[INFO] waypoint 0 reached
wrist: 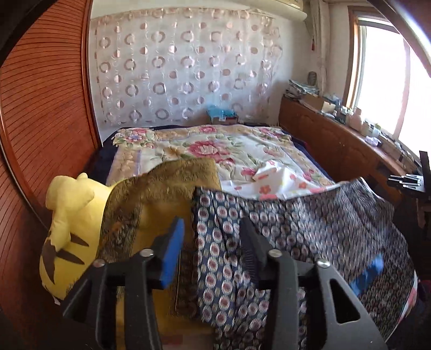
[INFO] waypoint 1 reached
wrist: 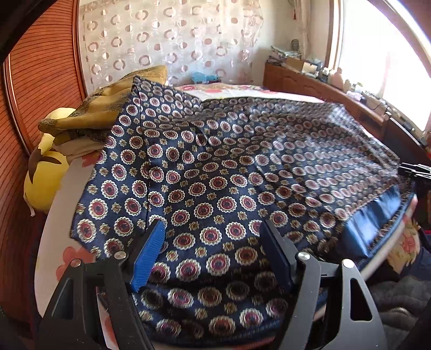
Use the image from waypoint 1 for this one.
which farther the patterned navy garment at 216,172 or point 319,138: point 319,138
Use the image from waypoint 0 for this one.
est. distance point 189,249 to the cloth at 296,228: 0.192 meters
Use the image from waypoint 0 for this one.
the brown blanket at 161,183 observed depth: 0.269 meters
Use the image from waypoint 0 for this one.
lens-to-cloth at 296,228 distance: 0.261 meters
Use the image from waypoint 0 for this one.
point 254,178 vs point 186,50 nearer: point 254,178
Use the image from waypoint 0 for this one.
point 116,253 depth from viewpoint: 0.177 meters
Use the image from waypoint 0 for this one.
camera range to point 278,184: 0.691 meters
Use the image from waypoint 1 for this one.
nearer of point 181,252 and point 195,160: point 181,252
